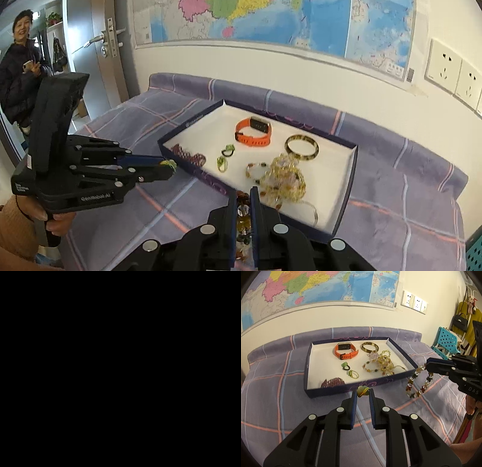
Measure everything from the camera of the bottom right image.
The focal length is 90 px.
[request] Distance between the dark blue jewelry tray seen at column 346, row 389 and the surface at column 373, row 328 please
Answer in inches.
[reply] Approximately 12.4 inches.
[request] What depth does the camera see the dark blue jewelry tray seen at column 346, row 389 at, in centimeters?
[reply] Approximately 18.2 centimeters.
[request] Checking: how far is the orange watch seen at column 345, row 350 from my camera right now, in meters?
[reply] Approximately 0.292 meters.
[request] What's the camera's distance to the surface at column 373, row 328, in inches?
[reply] Approximately 15.3 inches.
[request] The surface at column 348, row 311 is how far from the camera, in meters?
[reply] Approximately 0.314 meters.
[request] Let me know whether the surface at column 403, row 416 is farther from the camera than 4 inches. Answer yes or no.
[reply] No.
